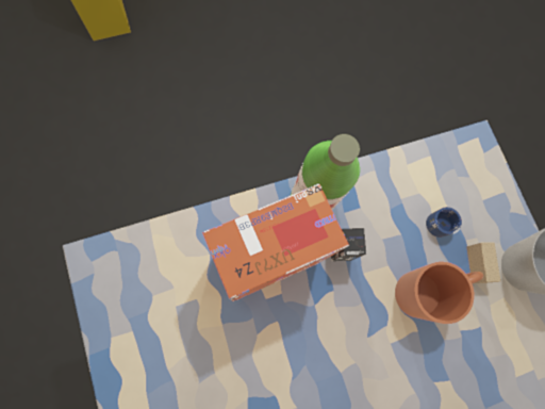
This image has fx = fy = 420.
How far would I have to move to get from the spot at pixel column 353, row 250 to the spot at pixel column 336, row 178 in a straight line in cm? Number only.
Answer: 11.9
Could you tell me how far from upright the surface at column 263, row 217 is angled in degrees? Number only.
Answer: 90
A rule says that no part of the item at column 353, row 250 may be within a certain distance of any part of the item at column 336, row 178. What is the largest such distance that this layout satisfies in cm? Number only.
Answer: 3.1
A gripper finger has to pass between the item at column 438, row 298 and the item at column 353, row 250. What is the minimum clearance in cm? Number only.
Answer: 6.7
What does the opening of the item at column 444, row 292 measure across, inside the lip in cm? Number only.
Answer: 6.9
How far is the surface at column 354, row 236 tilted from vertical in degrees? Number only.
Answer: 90
